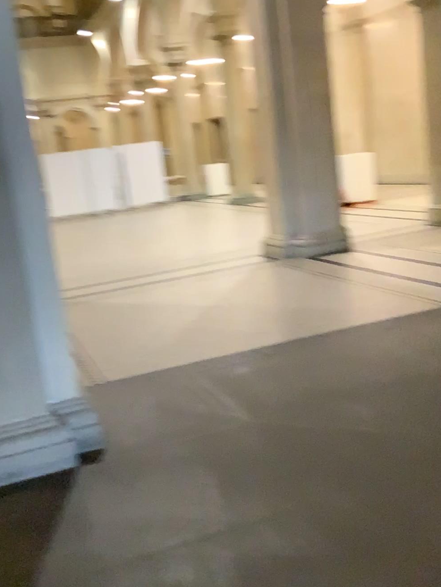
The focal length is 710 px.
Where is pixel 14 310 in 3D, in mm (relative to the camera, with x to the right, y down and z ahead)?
(-1048, 85, 3598)

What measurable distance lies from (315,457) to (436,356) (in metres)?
1.58

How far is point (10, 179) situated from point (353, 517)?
2.24 meters

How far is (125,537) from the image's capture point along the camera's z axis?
296 centimetres

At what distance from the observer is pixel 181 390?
4684mm

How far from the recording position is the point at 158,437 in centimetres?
399

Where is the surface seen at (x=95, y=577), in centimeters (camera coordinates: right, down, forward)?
(-48, 108, 269)

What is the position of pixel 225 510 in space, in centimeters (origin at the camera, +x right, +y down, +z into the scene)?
(2, 94, 309)

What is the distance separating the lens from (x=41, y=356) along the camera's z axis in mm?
3771

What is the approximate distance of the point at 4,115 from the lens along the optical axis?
3.54m

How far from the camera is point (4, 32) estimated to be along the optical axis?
3517 mm

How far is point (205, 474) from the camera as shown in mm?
3466

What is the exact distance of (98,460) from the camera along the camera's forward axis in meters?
3.76

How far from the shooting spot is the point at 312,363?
4.88 meters
